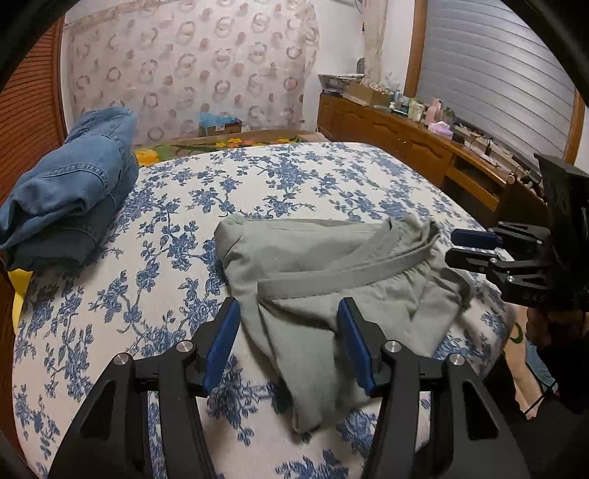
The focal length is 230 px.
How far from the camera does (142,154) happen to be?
0.979 metres

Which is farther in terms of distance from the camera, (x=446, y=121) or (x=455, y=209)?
(x=446, y=121)

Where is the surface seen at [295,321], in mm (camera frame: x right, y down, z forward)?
(4, 43, 131)

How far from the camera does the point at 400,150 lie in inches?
51.08

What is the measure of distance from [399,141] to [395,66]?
83.7cm

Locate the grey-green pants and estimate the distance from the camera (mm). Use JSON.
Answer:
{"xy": [331, 280], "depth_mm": 143}

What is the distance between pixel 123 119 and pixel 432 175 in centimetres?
145.5

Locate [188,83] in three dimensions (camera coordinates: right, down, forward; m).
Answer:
(-0.810, -1.333, 1.355)

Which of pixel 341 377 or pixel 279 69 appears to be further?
pixel 279 69

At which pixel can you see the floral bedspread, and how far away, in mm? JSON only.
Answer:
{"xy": [294, 177], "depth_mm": 317}

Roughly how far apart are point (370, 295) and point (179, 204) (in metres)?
0.233

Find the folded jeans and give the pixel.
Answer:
[70,191]

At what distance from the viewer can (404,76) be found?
1.287 metres

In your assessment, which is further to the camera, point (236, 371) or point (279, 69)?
point (279, 69)

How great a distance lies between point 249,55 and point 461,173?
1795 mm

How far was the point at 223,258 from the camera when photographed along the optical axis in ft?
0.576

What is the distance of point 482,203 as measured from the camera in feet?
2.980

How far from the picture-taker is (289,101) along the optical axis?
5.813ft

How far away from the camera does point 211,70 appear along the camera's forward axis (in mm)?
1351

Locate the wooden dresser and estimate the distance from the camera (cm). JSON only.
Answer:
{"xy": [405, 136], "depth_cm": 121.9}

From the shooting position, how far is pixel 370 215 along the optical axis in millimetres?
265
